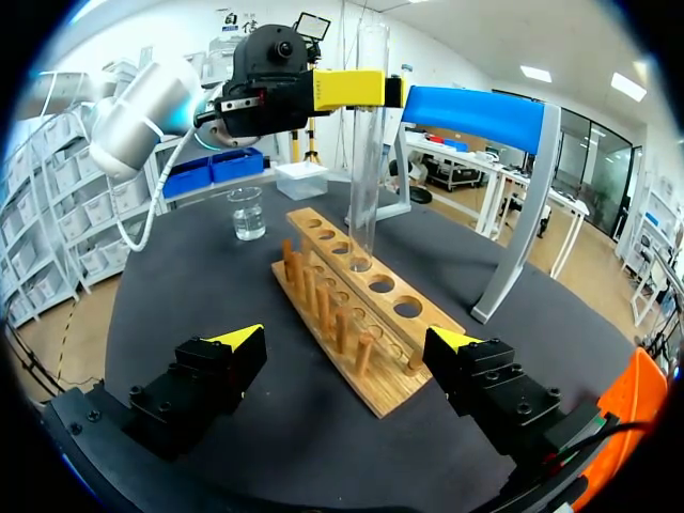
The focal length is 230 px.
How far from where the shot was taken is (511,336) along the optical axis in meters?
0.212

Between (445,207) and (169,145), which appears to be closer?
(169,145)

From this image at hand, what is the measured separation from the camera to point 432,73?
264.3cm

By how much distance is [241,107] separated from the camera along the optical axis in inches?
5.00

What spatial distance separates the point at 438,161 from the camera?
2.955 metres

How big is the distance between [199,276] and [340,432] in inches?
11.71

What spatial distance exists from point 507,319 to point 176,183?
6.119 ft

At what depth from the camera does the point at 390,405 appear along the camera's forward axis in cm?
15.3

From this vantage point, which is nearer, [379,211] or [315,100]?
[315,100]

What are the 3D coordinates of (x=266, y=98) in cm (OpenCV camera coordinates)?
(-6.0, -11.3, 13.4)

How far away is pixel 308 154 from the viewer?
1914mm

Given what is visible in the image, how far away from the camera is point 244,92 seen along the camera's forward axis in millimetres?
135

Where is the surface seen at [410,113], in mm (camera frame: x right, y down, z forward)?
(99, -208, 292)

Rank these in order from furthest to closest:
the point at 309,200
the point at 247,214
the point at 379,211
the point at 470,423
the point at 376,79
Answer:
the point at 309,200
the point at 379,211
the point at 247,214
the point at 470,423
the point at 376,79

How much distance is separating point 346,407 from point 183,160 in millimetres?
2361

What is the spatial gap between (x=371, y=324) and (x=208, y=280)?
0.246 m

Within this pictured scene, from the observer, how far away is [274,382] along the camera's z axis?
0.592 feet

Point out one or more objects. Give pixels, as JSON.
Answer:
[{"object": "beaker", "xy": [247, 212]}]
